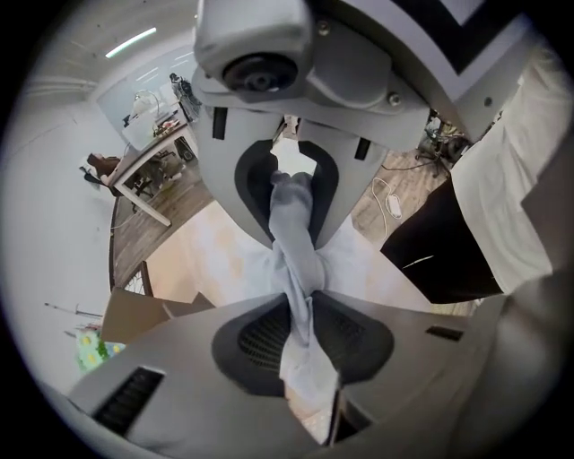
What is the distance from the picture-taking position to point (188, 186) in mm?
1411

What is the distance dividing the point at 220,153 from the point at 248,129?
0.025 metres

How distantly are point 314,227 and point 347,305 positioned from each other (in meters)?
0.066

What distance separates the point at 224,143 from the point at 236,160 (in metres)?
0.013

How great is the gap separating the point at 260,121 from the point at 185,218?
1.627m

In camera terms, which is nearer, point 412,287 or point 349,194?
point 349,194

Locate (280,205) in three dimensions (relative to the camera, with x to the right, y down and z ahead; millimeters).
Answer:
(-10, -14, 89)

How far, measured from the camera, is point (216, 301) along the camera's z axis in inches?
7.59

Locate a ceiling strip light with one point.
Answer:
(128,43)

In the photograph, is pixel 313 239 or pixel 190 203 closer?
pixel 313 239

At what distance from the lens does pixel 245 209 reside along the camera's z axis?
4.02 inches

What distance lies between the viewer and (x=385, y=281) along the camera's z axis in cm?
19.7

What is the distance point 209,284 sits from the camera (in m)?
0.206

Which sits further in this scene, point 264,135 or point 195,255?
point 195,255

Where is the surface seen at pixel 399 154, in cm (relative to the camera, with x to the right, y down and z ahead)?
(143.4, -100.9, 147.8)

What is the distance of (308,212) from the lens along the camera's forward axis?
0.361 feet

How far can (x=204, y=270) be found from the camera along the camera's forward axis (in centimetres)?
21.7

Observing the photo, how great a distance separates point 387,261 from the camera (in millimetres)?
212
